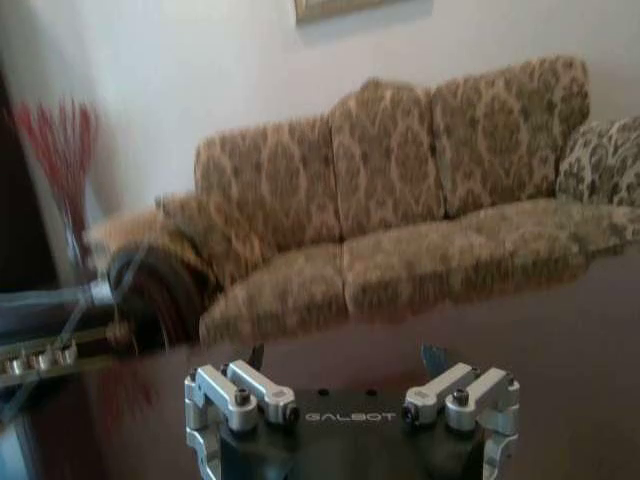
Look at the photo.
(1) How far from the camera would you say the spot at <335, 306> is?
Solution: 3.6 ft
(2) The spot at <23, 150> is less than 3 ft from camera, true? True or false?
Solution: False
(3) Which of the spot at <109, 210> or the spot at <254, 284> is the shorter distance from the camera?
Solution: The spot at <254, 284>
